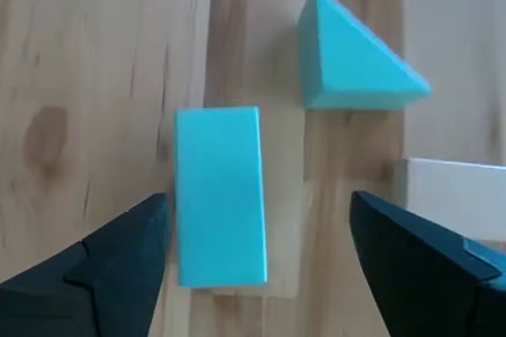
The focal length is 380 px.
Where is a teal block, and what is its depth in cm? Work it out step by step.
Location: (219, 204)
Endpoints: (215, 109), (223, 285)
Size in the image = √((223 - 215)² + (285 - 109)²) = 176 px
True size ≈ 5.9 cm
Distance from the camera = focal length × true size / size in the image = 380 × 5.9 / 176 = 12.7 cm
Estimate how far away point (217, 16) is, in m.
0.168
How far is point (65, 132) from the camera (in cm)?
15.9
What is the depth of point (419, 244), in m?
0.073
